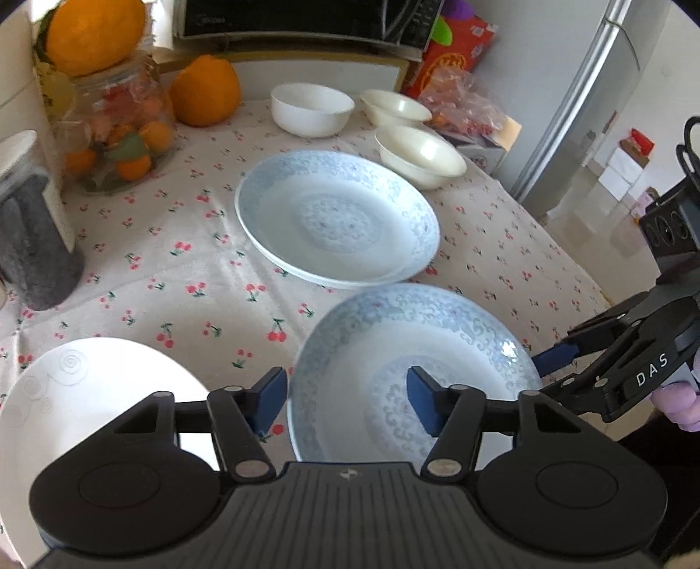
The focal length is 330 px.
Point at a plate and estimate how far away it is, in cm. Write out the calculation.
Position in the image: (334, 218)
Endpoints: (235, 195), (438, 245)
Span in pixels = sqrt((438 - 235)^2 + (245 - 195)^2) = 209 px
Real span ≈ 17.1 cm
Depth = focal length * real span / span in pixels = 330 * 17.1 / 209 = 27.0 cm
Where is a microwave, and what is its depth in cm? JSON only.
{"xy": [390, 22], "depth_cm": 40.3}
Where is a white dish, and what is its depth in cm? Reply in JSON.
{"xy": [327, 115], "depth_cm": 34.0}
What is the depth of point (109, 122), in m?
0.208
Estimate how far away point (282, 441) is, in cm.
17.1
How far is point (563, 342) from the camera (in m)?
0.208
